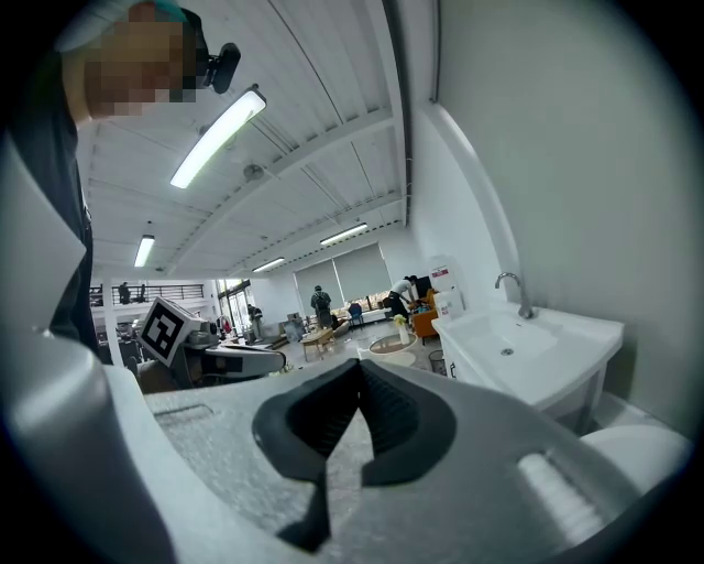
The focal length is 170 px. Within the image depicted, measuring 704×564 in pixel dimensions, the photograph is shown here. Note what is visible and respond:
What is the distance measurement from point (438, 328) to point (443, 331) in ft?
0.330

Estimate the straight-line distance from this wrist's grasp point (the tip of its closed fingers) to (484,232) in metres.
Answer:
1.344

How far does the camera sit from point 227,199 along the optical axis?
6.639 feet

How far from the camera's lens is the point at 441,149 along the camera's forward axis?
111.6 centimetres

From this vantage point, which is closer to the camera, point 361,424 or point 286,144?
point 361,424

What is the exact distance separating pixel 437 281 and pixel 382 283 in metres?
3.212

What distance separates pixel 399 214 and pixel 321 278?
315.7 centimetres

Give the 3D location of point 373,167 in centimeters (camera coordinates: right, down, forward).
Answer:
(28.8, -178.5, 238.6)

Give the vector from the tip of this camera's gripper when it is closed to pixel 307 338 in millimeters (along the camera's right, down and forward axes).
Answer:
(-1055, 1270, 3380)

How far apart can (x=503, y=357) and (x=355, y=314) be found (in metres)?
4.895

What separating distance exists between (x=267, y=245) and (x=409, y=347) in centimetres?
410.0

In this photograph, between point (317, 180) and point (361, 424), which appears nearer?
point (361, 424)

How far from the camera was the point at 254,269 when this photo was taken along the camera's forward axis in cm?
447.7

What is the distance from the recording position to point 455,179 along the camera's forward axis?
3.680 feet

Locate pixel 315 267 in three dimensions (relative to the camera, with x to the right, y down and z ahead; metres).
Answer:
(-1.354, -0.395, 5.481)

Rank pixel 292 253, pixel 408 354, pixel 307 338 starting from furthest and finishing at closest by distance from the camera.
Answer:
pixel 292 253 → pixel 307 338 → pixel 408 354

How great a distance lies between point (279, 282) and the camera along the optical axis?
5293mm

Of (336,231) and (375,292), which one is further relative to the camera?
(375,292)

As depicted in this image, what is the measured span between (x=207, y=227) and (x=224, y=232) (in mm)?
630

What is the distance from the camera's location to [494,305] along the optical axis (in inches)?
40.11

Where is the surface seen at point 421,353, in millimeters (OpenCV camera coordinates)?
(1026, 1147, 2354)

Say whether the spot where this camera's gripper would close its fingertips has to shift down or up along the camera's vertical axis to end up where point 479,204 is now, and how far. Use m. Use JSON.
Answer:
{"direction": "up", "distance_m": 0.574}

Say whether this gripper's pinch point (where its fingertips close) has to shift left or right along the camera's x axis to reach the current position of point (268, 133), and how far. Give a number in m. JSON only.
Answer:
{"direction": "left", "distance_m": 0.907}

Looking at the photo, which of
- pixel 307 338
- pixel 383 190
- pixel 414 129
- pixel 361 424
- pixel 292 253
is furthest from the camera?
pixel 292 253

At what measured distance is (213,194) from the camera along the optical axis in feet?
5.938

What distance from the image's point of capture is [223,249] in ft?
11.059

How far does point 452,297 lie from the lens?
1895 millimetres
